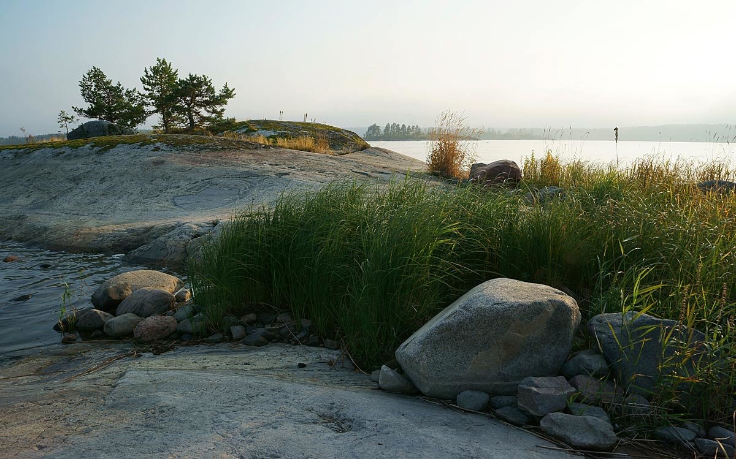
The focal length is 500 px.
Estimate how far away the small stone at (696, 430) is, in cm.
255.3
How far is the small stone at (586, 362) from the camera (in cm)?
298.6
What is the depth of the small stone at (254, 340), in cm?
422.7
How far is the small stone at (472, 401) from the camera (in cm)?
281.2
